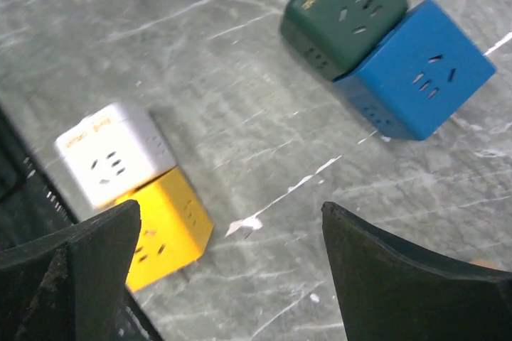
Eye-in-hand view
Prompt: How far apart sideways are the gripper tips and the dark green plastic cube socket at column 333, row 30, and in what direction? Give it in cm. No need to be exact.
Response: 6 centimetres right

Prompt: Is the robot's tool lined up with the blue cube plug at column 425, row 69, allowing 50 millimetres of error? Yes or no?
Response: no

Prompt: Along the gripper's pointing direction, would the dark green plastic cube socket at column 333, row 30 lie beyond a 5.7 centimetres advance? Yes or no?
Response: yes

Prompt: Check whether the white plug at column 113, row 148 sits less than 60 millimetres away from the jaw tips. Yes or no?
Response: no

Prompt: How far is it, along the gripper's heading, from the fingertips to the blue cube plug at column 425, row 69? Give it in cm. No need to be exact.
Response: around 8 centimetres

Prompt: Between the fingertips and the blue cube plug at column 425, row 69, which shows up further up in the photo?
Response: the blue cube plug at column 425, row 69

